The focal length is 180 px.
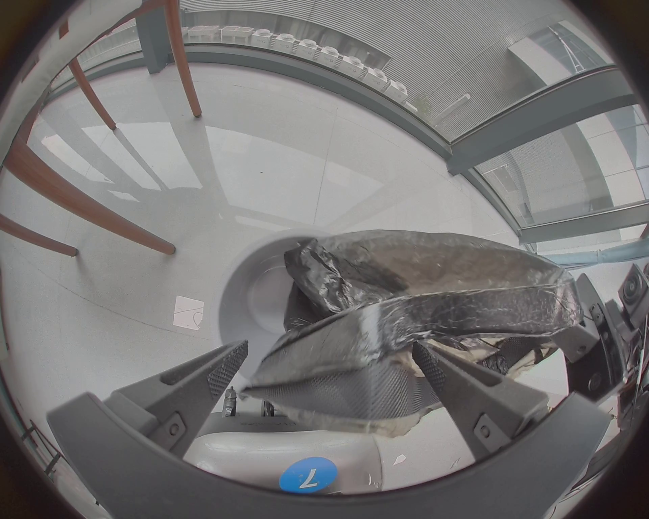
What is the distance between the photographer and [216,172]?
0.39 metres

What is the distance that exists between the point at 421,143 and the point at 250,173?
812 mm

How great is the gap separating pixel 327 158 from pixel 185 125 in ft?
1.52

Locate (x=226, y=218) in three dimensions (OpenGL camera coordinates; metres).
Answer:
(-0.244, 0.103, -0.399)

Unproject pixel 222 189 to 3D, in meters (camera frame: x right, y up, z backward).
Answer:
(-0.263, 0.182, -0.399)

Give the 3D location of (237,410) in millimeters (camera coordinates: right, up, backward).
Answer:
(-233, -403, -346)

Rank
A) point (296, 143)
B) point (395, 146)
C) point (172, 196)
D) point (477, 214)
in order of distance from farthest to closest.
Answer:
point (477, 214), point (395, 146), point (296, 143), point (172, 196)

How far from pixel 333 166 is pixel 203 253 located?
0.45 metres

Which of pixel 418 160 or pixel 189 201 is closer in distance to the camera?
pixel 189 201

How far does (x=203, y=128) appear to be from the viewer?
38.2cm

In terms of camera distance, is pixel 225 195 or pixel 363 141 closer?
pixel 225 195

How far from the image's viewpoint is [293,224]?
18.00 inches

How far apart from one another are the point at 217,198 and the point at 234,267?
31.6 centimetres

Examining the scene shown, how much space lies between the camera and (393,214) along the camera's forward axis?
580 mm

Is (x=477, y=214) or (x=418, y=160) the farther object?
(x=477, y=214)

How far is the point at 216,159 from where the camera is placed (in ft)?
1.30

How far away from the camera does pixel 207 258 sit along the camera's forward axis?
376 millimetres

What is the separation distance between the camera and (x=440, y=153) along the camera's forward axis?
734 mm

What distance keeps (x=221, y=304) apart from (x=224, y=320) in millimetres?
25

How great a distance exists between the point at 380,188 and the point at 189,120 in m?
0.67

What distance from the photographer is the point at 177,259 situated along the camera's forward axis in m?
0.35

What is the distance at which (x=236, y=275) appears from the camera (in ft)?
0.63

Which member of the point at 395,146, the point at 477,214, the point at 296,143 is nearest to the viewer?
the point at 296,143
